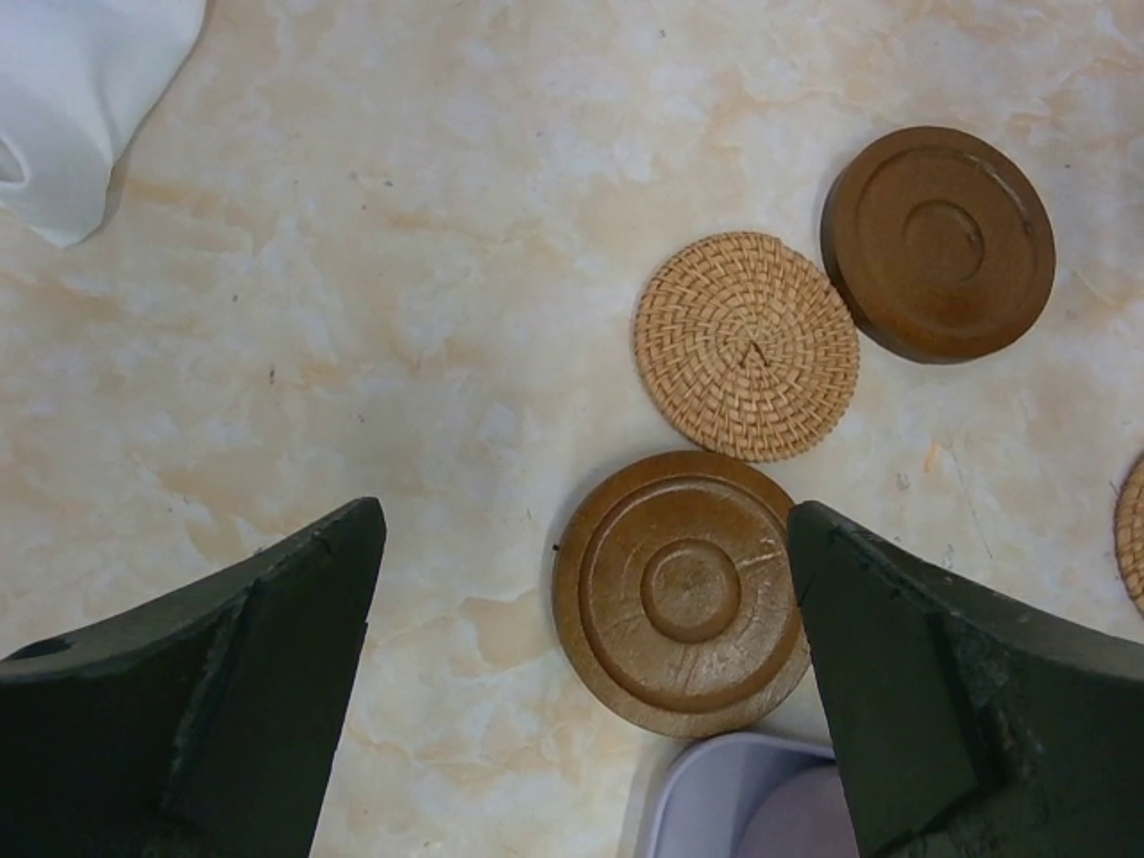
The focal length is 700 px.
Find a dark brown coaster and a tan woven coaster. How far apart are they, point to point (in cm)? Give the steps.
Dark brown coaster: pixel (939, 251), depth ≈ 31.2 cm
Tan woven coaster: pixel (744, 329), depth ≈ 29.4 cm
Gap in the image plane ≈ 10.0 cm
Depth gap = 31.2 − 29.4 = 1.8 cm
Total distance = √(gap in the image plane² + depth gap²) = √(10.0² + 1.8²) = 10.2 cm
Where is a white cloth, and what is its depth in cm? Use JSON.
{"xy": [84, 63], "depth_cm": 25.4}
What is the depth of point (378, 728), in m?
0.256
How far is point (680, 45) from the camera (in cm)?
31.6
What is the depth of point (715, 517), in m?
0.278
